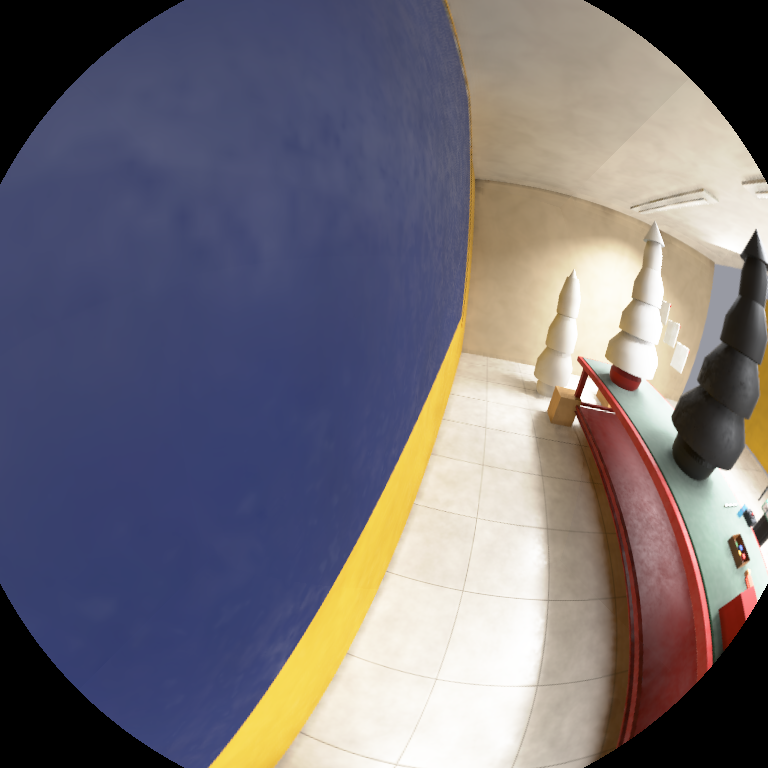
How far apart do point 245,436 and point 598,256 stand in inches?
201.90

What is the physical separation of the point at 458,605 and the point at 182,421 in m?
1.726

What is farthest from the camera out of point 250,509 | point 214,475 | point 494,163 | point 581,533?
point 494,163

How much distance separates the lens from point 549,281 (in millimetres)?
3535

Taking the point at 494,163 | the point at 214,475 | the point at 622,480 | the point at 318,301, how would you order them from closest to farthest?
the point at 214,475 < the point at 318,301 < the point at 622,480 < the point at 494,163

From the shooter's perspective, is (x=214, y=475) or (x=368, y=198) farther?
(x=368, y=198)

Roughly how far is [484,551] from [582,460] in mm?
1601

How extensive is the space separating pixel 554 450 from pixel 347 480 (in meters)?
2.783

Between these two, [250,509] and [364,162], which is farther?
[364,162]

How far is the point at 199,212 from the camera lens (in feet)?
0.245

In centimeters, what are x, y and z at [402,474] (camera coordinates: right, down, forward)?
(8.0, 38.9, 107.4)

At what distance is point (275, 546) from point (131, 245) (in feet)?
0.713

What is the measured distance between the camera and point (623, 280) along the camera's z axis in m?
2.907

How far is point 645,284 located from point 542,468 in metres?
1.977

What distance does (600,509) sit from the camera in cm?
154.6

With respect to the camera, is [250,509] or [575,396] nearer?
[250,509]

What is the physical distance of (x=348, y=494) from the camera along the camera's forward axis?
309mm

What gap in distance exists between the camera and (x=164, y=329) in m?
0.077

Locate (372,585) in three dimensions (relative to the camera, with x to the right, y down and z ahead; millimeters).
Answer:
(-57, 993, 1019)

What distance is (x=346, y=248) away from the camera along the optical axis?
0.198 meters

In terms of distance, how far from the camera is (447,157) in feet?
1.749

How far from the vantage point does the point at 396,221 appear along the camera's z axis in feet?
0.944

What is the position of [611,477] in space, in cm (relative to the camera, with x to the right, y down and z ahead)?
(200.1, 82.3, 157.1)
